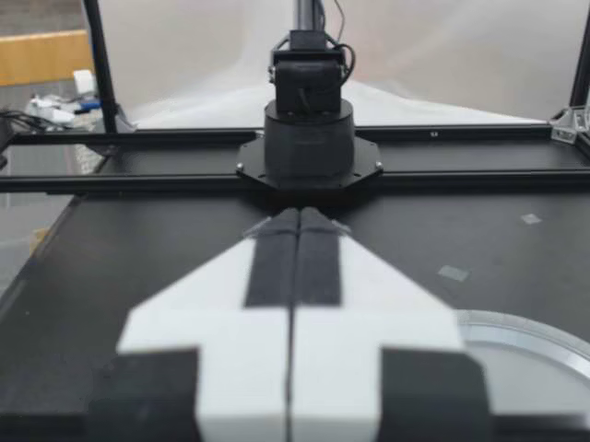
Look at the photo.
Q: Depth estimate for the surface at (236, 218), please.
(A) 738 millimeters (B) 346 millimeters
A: A
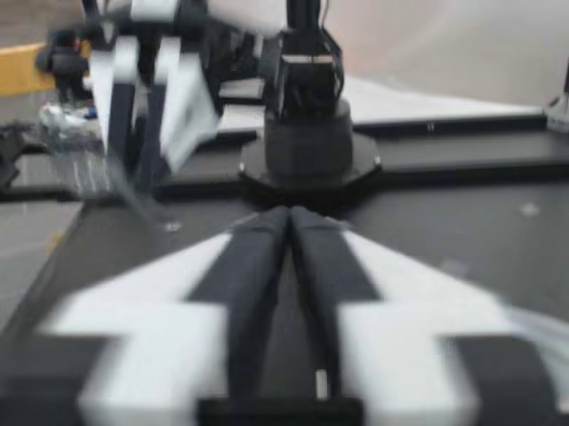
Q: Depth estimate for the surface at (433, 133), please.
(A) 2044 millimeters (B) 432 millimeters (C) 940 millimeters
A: C
